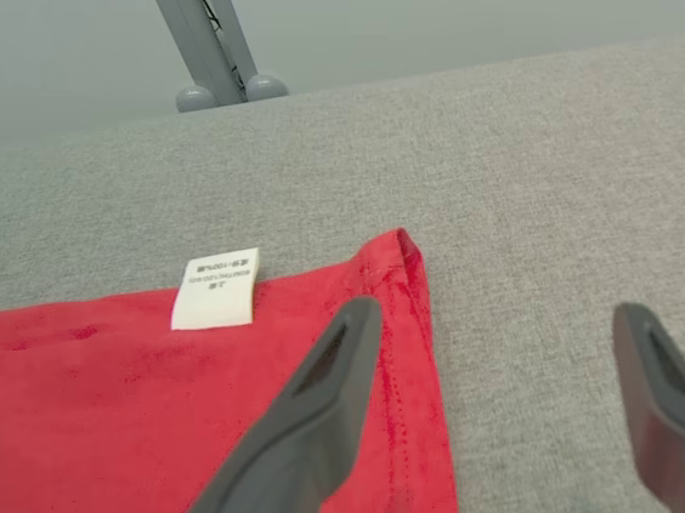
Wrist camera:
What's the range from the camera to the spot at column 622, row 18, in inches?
The spot at column 622, row 18 sits about 22.4 inches away.

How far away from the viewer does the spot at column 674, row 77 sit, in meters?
Estimated at 0.282 meters.

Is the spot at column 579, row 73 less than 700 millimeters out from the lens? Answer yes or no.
Yes.

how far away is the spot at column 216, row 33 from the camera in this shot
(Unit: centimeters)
63.7 centimeters.

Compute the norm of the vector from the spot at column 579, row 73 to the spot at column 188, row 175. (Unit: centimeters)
They're about 20.5 centimeters apart.

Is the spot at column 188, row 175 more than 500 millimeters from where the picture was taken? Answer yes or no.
No.

